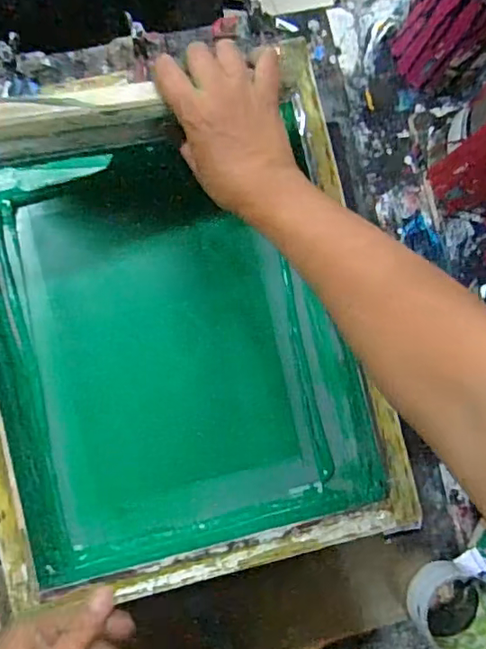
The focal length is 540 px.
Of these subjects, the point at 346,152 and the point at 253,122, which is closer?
the point at 253,122

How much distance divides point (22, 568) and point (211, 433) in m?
0.220

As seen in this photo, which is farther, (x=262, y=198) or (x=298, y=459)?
(x=298, y=459)

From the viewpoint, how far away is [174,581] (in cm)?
50.7

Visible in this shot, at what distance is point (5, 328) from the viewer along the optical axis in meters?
0.554

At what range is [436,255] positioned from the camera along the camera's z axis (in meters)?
0.601

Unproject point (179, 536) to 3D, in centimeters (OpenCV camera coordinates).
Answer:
(-6.5, 21.8, 54.9)

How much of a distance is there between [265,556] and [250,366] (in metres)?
0.192

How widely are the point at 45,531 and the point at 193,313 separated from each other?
26.7 centimetres

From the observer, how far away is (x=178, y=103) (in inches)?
16.74

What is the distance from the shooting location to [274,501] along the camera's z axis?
0.567 meters

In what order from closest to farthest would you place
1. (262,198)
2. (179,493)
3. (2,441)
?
(262,198), (2,441), (179,493)

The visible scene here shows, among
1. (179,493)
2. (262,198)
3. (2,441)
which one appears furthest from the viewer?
(179,493)

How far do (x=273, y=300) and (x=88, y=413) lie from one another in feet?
0.744

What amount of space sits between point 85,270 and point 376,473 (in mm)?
372

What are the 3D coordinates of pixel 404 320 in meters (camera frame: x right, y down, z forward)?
(0.101, -0.002, 0.342)

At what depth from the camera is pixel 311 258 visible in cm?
39.9

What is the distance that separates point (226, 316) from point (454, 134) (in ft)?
0.940

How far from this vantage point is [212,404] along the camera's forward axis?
580 mm

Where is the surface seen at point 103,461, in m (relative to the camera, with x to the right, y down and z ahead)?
(-0.144, 0.142, 0.556)

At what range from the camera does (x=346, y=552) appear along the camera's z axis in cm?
59.0

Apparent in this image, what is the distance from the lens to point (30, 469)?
1.758ft
